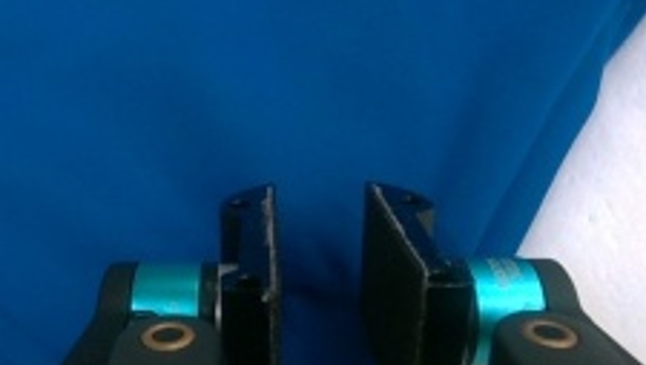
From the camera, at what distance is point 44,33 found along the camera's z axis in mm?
144

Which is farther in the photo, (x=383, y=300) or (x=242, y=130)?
(x=242, y=130)

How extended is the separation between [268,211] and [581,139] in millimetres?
75

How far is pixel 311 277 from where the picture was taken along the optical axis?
10.8 centimetres

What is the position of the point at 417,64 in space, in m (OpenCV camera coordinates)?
(0.018, -0.023, 0.129)

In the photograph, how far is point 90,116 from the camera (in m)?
0.131

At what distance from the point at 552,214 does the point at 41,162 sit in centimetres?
10.3

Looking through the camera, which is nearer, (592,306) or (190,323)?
(190,323)

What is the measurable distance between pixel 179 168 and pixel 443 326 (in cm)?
6.6

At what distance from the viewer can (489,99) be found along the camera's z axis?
12.1 centimetres

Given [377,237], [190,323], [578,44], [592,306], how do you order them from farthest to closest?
[578,44] → [592,306] → [377,237] → [190,323]

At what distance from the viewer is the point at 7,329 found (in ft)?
0.346

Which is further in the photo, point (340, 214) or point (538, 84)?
point (538, 84)

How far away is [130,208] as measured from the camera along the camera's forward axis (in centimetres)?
11.9

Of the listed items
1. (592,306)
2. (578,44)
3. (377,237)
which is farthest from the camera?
(578,44)

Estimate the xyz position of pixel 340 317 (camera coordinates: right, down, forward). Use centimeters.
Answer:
(0.3, 2.3, 10.4)

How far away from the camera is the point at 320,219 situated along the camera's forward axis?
4.45 inches

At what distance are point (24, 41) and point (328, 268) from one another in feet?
0.301

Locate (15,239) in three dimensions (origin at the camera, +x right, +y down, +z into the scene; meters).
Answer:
(-0.060, 0.011, 0.116)

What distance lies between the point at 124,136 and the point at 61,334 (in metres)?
0.043

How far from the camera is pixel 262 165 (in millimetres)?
121

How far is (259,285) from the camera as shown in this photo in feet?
0.255
